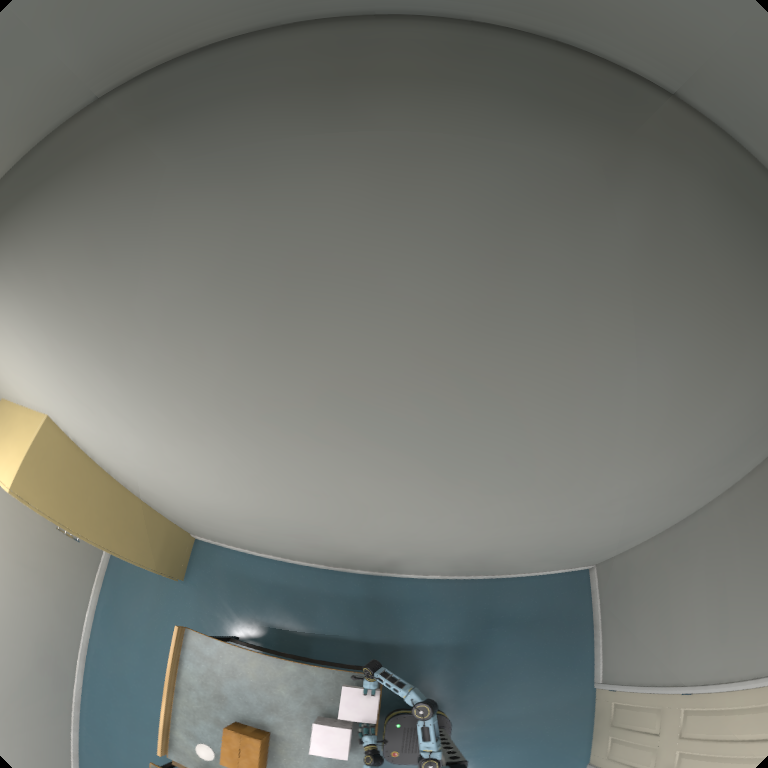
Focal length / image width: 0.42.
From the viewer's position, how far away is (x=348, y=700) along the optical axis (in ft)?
3.270

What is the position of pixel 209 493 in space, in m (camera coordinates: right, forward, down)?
(-0.744, 1.181, 0.467)

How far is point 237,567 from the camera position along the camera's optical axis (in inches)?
84.92

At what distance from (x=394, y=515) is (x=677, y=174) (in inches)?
46.15

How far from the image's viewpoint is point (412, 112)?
249 mm

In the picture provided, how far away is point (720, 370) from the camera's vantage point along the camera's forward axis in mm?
432

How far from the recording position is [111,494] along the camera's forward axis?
137.9 centimetres

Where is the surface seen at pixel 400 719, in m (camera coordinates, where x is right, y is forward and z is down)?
(0.106, 1.263, 2.164)

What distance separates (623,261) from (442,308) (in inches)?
10.80

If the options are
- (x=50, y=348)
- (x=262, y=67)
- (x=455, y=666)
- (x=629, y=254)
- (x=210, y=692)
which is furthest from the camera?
(x=455, y=666)

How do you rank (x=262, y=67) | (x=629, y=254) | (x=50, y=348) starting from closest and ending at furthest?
(x=262, y=67) → (x=629, y=254) → (x=50, y=348)

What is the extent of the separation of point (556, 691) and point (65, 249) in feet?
11.338

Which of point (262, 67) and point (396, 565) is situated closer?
point (262, 67)

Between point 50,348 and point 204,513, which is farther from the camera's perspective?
point 204,513

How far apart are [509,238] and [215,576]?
2.917 metres

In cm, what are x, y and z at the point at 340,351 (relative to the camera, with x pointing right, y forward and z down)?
(-7.0, 51.5, -5.2)

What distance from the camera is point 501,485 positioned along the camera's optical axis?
83.8 cm

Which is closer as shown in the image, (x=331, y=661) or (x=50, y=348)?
(x=50, y=348)

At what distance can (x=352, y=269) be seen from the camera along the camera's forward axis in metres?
0.403

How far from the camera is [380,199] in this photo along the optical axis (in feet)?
1.079

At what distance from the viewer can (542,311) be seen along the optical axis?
418 millimetres

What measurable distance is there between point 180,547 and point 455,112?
2.988 m

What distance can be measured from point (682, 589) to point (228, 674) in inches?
104.79
